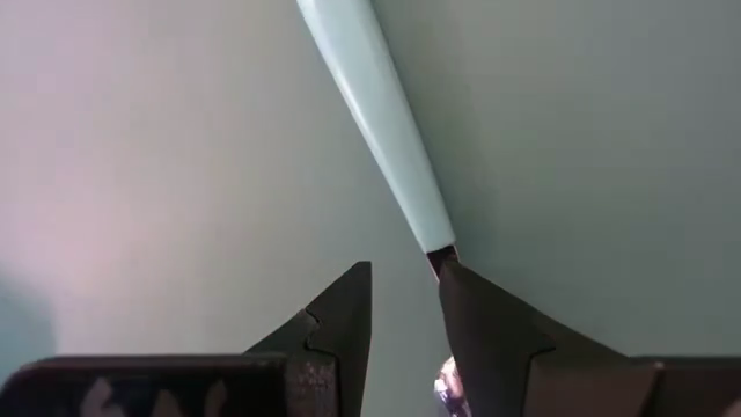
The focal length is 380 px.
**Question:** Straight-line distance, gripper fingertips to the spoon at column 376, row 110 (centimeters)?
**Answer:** 4.8

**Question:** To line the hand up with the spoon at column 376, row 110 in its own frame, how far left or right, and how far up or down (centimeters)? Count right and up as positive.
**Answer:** (-0.9, 4.7)

